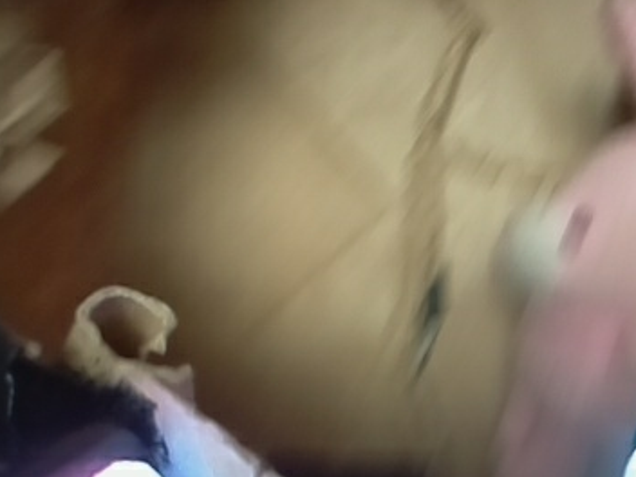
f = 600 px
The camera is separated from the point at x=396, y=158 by 16.6cm.
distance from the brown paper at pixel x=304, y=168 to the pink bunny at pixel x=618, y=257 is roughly 9.0cm
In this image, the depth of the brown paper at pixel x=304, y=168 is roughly 17.3cm.
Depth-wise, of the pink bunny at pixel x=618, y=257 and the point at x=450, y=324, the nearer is the pink bunny at pixel x=618, y=257.
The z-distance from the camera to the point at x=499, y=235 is 15.7cm.
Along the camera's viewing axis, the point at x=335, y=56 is 17.3cm out.
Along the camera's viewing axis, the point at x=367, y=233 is 16.7cm out.
